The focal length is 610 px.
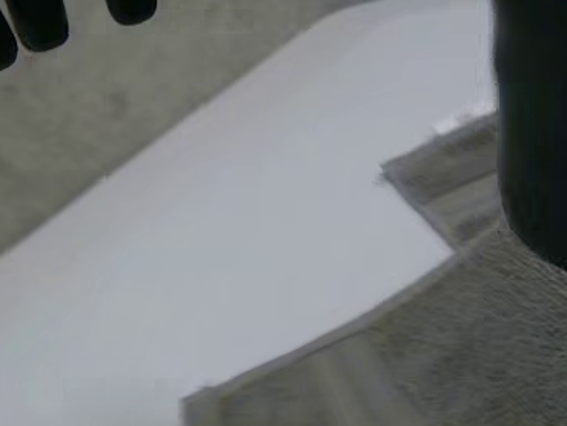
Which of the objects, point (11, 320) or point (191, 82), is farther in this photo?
point (191, 82)

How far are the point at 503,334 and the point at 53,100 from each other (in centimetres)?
56.7

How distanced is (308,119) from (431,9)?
278 millimetres

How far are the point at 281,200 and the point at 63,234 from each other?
26.8cm

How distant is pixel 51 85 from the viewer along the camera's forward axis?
2.193ft

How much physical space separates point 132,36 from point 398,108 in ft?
1.231

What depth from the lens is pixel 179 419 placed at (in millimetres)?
313

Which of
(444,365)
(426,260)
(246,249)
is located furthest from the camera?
(246,249)

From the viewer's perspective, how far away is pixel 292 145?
1.884ft

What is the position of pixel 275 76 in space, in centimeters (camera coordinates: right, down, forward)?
(-1.1, -18.5, 81.0)

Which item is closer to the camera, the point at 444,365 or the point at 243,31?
the point at 444,365

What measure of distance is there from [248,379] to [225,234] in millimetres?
170

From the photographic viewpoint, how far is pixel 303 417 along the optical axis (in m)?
0.281

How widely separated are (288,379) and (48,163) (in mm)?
479

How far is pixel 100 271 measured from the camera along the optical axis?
1.648 ft

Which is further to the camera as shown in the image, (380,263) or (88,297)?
(88,297)

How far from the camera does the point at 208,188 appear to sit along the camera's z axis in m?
0.566

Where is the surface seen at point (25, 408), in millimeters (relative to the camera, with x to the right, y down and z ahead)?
(-163, 124, 374)

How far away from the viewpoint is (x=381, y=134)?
1.690 ft

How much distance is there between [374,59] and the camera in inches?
27.48

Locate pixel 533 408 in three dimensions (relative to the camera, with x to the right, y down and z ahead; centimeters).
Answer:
(9.0, 7.1, 23.9)

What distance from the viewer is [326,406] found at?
281mm

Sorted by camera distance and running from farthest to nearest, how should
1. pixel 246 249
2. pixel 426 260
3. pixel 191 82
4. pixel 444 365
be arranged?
1. pixel 191 82
2. pixel 246 249
3. pixel 426 260
4. pixel 444 365
